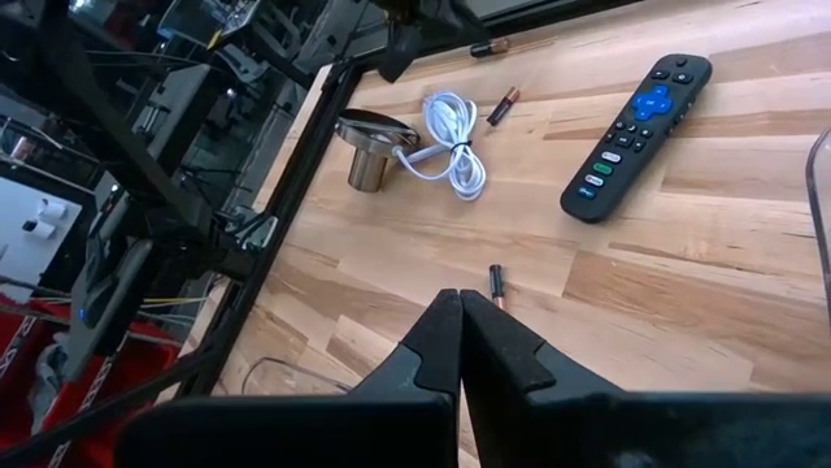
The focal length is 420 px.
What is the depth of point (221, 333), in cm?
62.1
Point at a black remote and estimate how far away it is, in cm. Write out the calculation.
Location: (658, 104)
Endpoints: (578, 217), (694, 56)
Size in pixels = sqrt((694 - 578)**2 + (217 - 56)**2) = 198 px
Physical size ~ 14.0 cm
Distance = focal length * physical size / size in pixels = 420 * 14.0 / 198 = 29.7 cm
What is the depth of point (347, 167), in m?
0.613
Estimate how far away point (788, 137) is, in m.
0.257
